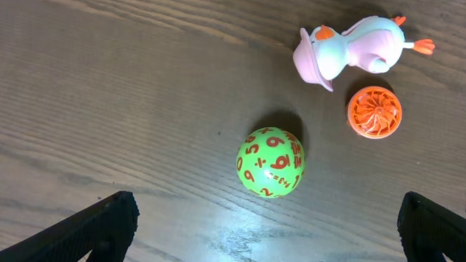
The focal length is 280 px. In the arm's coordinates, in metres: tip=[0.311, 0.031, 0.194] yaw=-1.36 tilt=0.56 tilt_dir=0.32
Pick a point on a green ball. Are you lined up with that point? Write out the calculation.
Green ball: at (271, 161)
Going straight down, the gripper lands at: (272, 165)
Error right in the image: about 0.000 m
Error up in the image: about 0.003 m
Image right, in the arm's axes = (cos(yaw), sin(yaw)) = (cos(-1.36), sin(-1.36)) = (0.209, -0.978)
Image up, in the arm's axes = (-sin(yaw), cos(yaw)) = (0.978, 0.209)
Move = error right * image right + error up * image up = 0.000 * (0.209, -0.978) + 0.003 * (0.978, 0.209) = (0.003, 0.001) m
Goal = tip + move = (0.311, 0.031) + (0.003, 0.001) = (0.314, 0.032) m
Distance to move = sqrt(0.003^2 + 0.001^2) = 0.003 m
Lined up (within 0.02 m)? 0.003 < 0.02, so yes
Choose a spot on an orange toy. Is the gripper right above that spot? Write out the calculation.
Orange toy: at (374, 108)
Going straight down, the gripper lands at: (272, 165)
Error right in the image: about 0.099 m
Error up in the image: about 0.053 m
Image right, in the arm's axes = (cos(yaw), sin(yaw)) = (cos(-1.36), sin(-1.36)) = (0.209, -0.978)
Image up, in the arm's axes = (-sin(yaw), cos(yaw)) = (0.978, 0.209)
Move = error right * image right + error up * image up = 0.099 * (0.209, -0.978) + 0.053 * (0.978, 0.209) = (0.073, -0.086) m
Goal = tip + move = (0.311, 0.031) + (0.073, -0.086) = (0.384, -0.055) m
Distance to move = sqrt(0.073^2 + (-0.086)^2) = 0.113 m
Lined up (within 0.02 m)? 0.113 >= 0.02, so no
